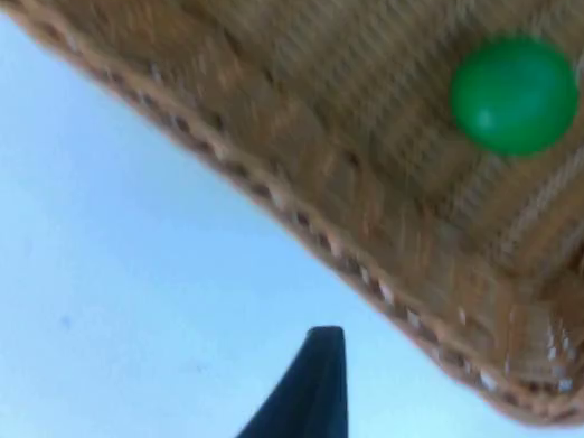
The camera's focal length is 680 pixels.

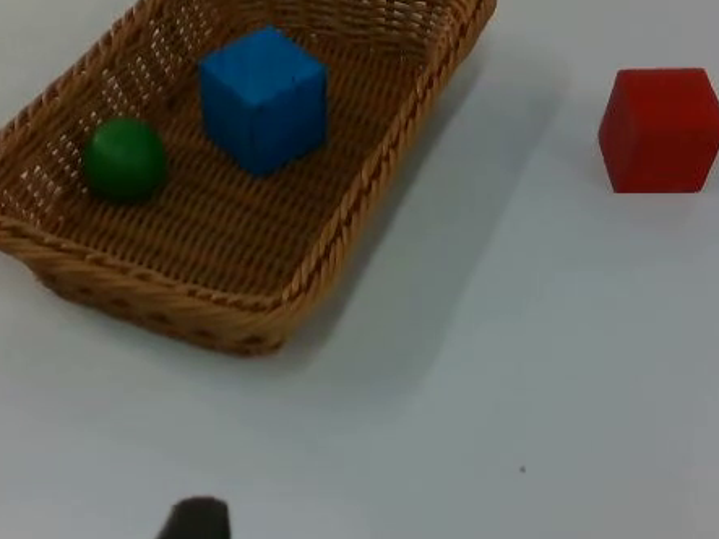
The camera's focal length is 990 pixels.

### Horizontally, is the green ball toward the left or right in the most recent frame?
left

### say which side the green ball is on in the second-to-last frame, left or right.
right

